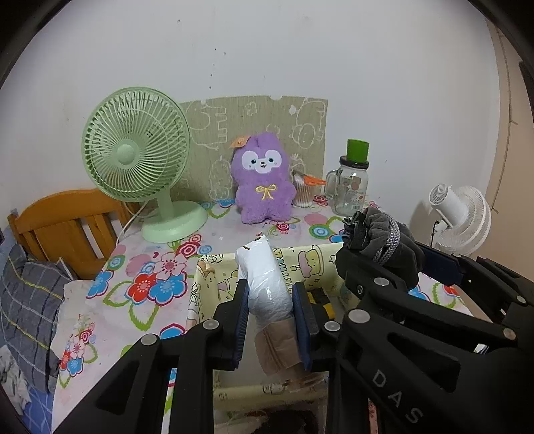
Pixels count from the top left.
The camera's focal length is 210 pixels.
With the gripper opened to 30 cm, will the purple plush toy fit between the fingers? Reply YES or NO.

YES

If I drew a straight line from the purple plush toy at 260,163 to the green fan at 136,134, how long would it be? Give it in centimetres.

27.1 cm

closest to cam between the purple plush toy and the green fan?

the green fan

